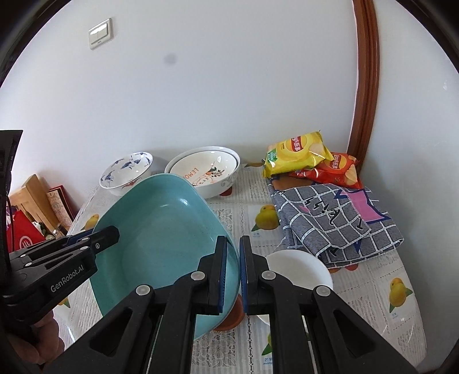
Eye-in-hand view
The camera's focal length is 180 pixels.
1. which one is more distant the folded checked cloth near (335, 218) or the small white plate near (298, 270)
the folded checked cloth
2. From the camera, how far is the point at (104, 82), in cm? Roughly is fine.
35 centimetres
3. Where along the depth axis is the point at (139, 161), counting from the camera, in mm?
514 millimetres
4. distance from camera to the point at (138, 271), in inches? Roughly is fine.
5 inches
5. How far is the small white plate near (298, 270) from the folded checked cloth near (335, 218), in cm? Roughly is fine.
15 centimetres
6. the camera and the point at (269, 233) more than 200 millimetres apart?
yep
